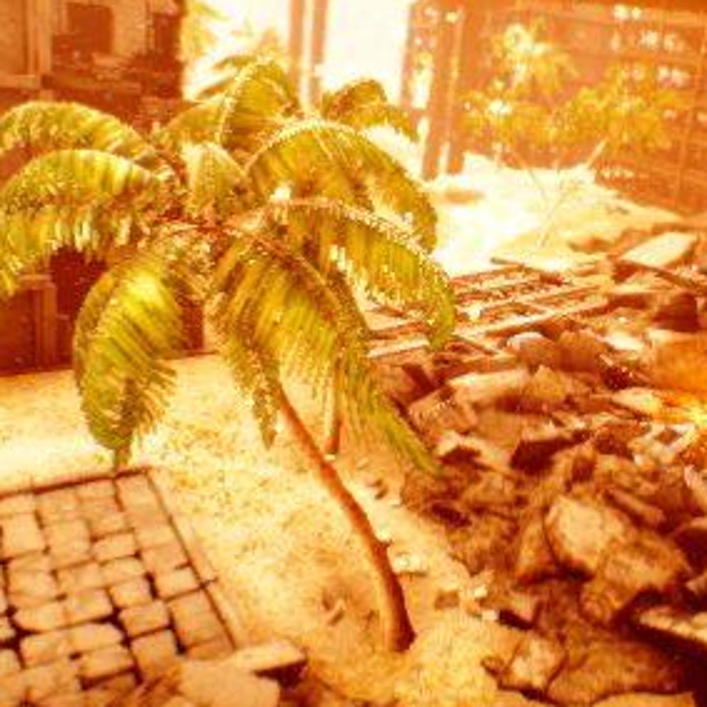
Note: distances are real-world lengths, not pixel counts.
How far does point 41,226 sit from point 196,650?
844cm

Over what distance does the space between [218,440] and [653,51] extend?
53.7m

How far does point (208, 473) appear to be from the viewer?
2283cm

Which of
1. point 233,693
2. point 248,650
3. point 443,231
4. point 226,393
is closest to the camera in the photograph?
point 233,693

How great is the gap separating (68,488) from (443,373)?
12.8 metres

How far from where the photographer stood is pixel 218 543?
65.8 feet

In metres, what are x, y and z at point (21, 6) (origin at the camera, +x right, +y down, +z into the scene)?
(-9.23, -10.07, 24.35)

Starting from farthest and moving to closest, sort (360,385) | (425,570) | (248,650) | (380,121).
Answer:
(380,121)
(425,570)
(248,650)
(360,385)

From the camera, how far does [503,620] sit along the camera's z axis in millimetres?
17254

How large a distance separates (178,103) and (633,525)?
19305mm

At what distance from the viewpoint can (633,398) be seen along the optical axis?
2617cm

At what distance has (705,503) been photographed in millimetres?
18912

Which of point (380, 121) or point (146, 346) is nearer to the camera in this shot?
point (146, 346)

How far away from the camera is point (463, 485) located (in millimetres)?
21153

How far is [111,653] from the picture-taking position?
16630 mm

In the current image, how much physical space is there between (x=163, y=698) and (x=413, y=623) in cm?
521

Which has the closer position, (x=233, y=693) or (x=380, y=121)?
(x=233, y=693)

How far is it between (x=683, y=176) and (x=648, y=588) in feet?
167

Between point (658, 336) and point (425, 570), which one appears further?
point (658, 336)

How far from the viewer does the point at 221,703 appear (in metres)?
14.1

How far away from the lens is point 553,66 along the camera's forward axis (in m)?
70.8

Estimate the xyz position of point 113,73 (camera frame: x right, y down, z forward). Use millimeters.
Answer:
(-7163, -8777, 25965)

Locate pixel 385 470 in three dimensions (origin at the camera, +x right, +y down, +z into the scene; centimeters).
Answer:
(113, 328, 2369)
